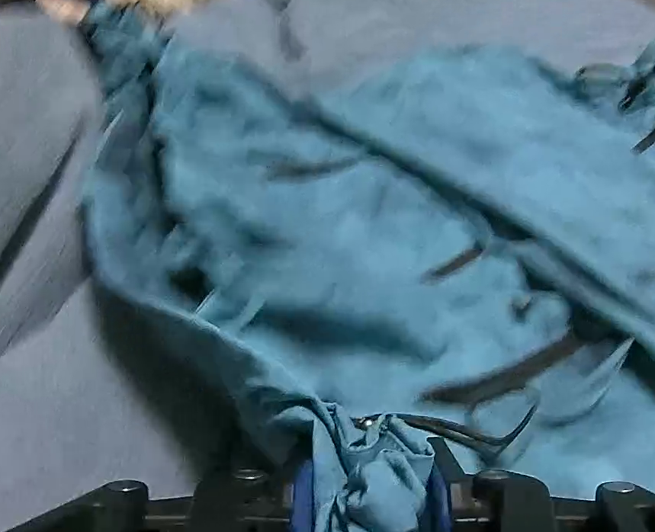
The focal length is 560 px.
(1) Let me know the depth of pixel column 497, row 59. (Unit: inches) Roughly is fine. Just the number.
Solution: 31
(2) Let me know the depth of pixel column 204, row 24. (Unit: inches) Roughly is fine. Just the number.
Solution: 30
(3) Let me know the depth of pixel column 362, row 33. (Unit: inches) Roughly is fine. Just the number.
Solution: 33
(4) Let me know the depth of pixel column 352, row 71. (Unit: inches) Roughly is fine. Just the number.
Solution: 29
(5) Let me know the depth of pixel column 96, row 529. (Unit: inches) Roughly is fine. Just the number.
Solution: 3
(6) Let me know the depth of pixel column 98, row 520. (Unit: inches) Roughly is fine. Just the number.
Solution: 3
